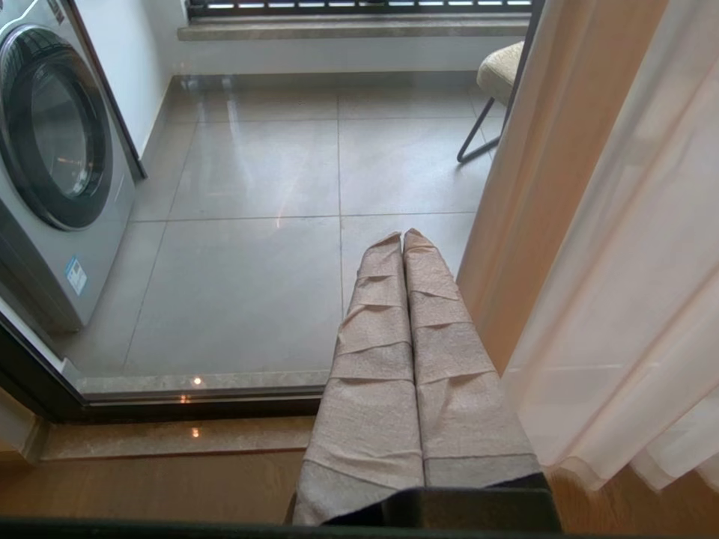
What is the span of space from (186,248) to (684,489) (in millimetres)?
1442

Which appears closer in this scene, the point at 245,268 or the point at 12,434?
the point at 12,434

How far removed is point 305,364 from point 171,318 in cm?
40.2

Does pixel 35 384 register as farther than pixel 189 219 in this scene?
No

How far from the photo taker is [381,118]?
1.887 m

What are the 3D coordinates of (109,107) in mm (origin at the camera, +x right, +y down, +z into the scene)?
(-716, -464, 1398)

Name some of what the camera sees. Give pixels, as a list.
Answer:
- sheer curtain [689,263]

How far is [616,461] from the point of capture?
1.005 m

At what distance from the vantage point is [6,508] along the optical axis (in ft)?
3.374

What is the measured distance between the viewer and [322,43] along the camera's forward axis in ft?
6.070

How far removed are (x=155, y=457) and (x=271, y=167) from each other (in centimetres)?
100.8

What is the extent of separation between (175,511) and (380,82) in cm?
165.8

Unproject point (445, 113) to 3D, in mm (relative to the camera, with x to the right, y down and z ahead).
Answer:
(339, -609, 1911)

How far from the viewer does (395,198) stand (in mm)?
1622

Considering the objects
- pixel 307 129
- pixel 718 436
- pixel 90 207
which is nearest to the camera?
pixel 718 436

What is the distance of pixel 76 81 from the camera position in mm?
1203

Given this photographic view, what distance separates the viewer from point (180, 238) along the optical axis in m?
1.515

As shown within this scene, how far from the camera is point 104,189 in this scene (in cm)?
132.0
